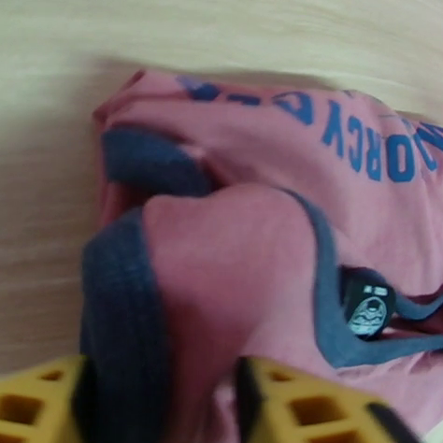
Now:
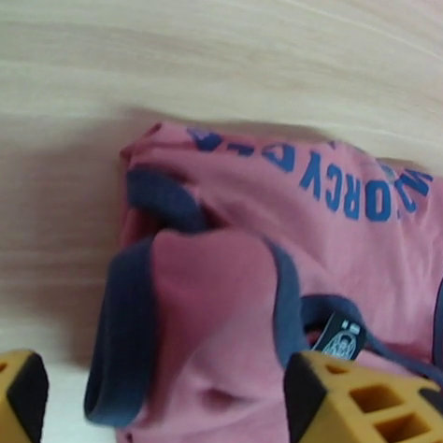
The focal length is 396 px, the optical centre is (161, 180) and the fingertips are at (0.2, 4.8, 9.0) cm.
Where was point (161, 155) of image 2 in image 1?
[146, 109]
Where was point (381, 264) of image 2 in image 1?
[407, 231]
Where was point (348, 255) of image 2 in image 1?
[373, 223]
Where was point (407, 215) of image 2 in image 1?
[428, 174]
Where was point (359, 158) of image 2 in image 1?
[377, 109]
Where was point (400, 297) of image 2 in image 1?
[427, 268]
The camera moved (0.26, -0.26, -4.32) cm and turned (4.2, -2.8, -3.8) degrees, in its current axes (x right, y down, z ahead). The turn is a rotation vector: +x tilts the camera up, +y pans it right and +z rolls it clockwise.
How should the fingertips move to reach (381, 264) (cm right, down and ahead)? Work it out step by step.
Match in image 1: (407, 231)
Lens distortion: too large to triangulate
Depth: about 22.3 cm
Right of the camera: about 14.5 cm
Down from the camera: about 5.4 cm
Offset = (right, down, depth) - fingertips = (14.5, 5.4, 22.3) - (0.2, 4.8, 9.0) = (14.3, 0.6, 13.3) cm
Between the fingers? no
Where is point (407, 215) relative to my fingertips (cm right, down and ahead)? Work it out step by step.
Match in image 1: (428, 174)
Lens distortion: too large to triangulate
Depth: about 23.6 cm
Right of the camera: about 17.4 cm
Down from the camera: about 2.4 cm
Offset = (right, down, depth) - fingertips = (17.4, 2.4, 23.6) - (0.2, 4.8, 9.0) = (17.2, -2.4, 14.6) cm
Between the fingers? no
